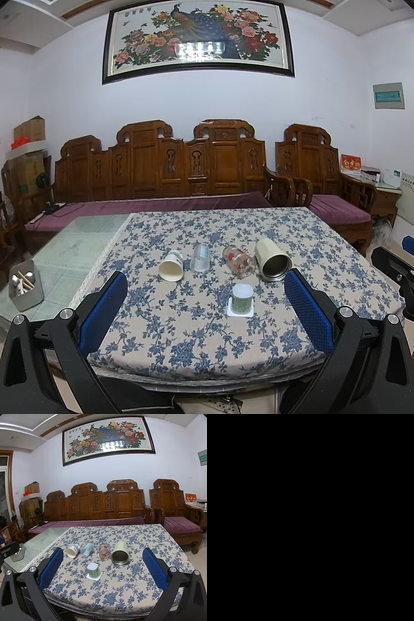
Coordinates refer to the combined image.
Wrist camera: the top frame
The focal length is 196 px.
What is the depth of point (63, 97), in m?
1.38
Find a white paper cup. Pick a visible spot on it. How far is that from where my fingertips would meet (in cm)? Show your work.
Where the fingertips would meet: pixel (206, 267), depth ≈ 13.1 cm
White paper cup: pixel (171, 266), depth ≈ 52.7 cm
Forward = object depth − fingertip depth = 52.7 − 13.1 = 39.6 cm
Right of the fingertips ≈ -9.8 cm
Down from the fingertips ≈ 10.4 cm
Total distance = √(forward² + right² + down²) = √(39.6² + (-9.8)² + 10.4²) = 42.1 cm
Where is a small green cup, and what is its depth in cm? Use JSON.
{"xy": [242, 300], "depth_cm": 39.8}
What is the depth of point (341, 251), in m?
0.61
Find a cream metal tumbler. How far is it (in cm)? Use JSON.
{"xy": [272, 260], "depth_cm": 53.4}
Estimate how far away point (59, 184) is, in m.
1.62
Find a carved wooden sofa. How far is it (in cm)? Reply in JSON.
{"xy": [162, 169], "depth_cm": 163.0}
